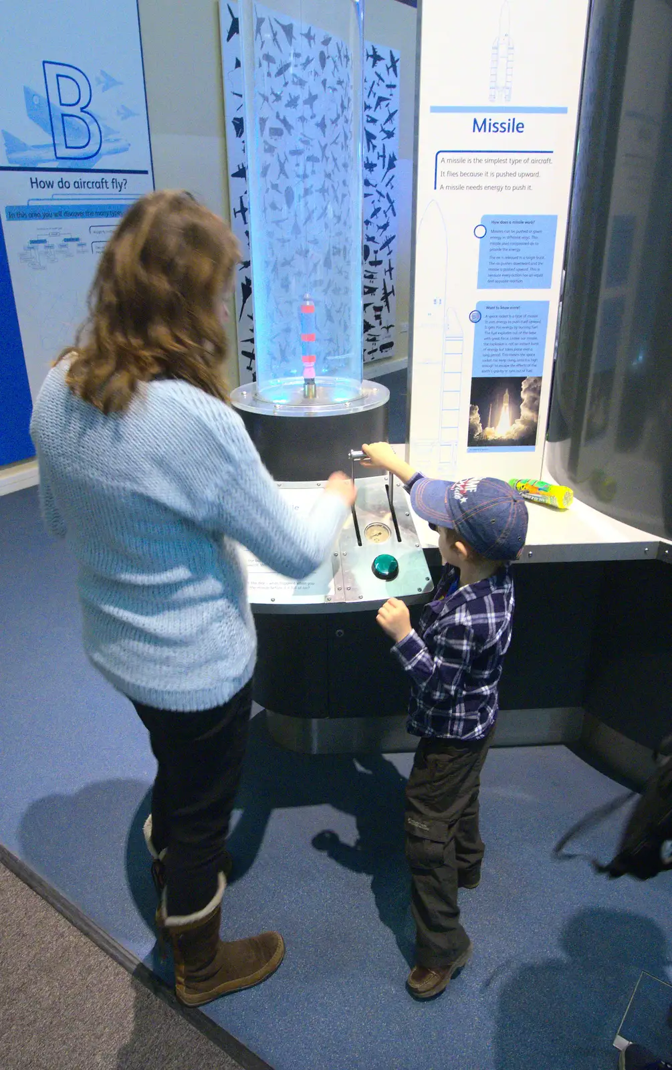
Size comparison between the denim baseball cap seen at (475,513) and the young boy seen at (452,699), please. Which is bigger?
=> the young boy
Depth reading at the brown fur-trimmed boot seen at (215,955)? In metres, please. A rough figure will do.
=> 1.8 m
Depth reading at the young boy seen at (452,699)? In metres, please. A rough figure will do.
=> 1.7 m
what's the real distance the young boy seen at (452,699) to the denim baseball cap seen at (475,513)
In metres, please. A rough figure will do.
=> 0.4 m
